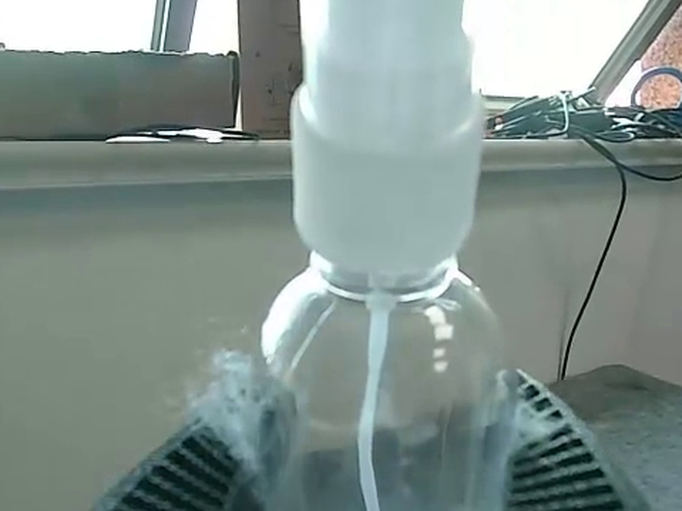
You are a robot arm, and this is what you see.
(1) Along the viewing direction, how far away is point (420, 357)?
Solution: 0.096 m.
(2) distance from camera to point (426, 305)?
Solution: 0.095 m.
(3) Find the depth of point (547, 487).
Solution: 0.090 m.
